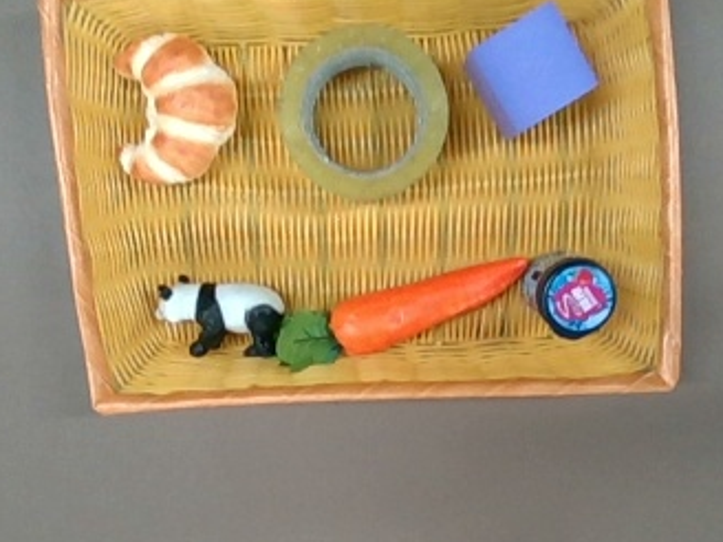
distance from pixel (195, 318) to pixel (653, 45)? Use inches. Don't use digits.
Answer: Fourteen inches.
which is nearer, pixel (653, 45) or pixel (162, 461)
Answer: Pixel (653, 45).
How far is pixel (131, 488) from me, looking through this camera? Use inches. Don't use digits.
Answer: Twenty-five inches.
